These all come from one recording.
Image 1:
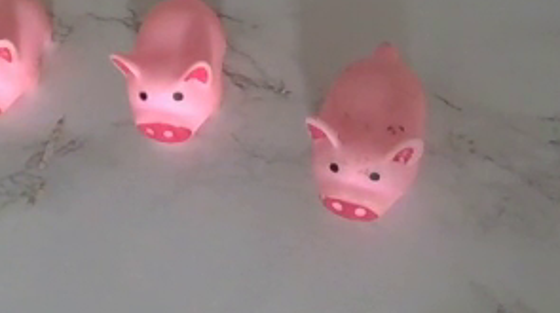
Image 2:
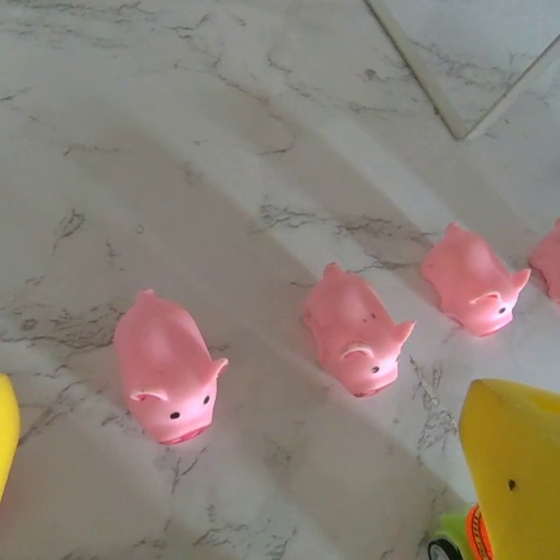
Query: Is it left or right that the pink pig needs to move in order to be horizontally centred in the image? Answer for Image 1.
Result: right
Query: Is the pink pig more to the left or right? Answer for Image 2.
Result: left
